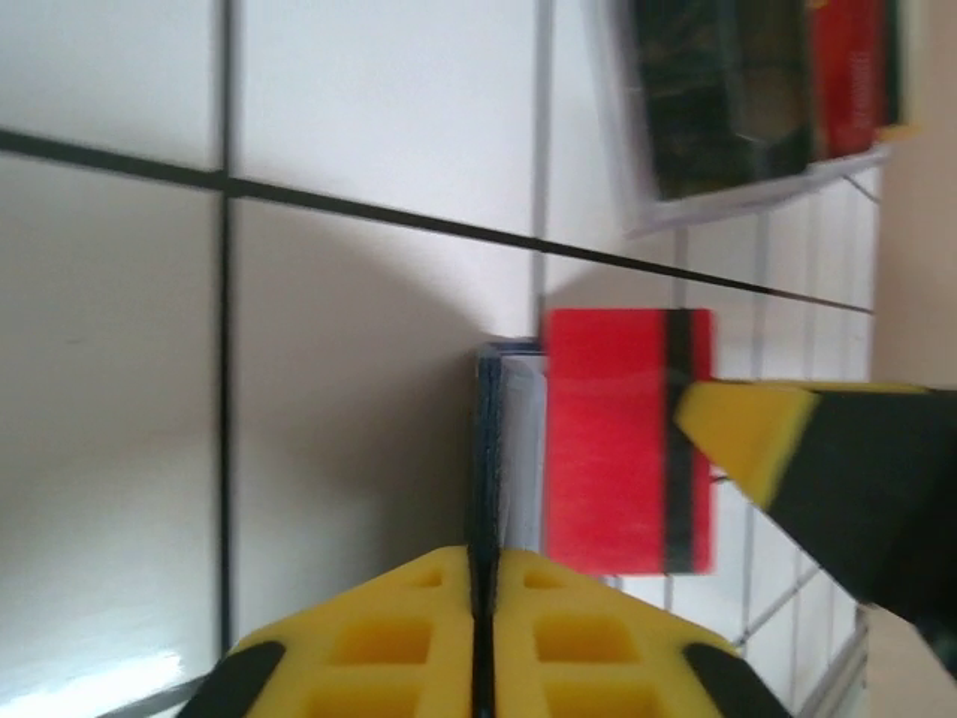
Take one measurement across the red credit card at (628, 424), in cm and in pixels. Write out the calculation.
Physical span ≈ 8.2 cm
Edge pixels: (628, 310), (628, 573)
Span in the image = 573 − 310 = 263 px
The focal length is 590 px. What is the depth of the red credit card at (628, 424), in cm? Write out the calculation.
Distance from the camera = focal length × physical span / span in the image = 590 × 8.2 / 263 = 18.4 cm
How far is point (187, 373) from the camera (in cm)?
11.3
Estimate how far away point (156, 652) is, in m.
0.111
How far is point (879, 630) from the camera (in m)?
0.589
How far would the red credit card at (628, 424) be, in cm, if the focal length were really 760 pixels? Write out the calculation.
Distance from the camera = focal length × physical span / span in the image = 760 × 8.2 / 263 = 23.7 cm
